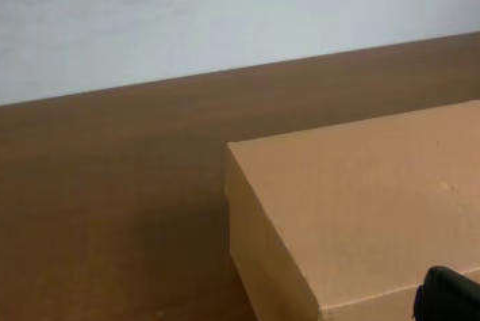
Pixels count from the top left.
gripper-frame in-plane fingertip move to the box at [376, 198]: right 8.8 cm, down 5.9 cm
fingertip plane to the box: 12.3 cm
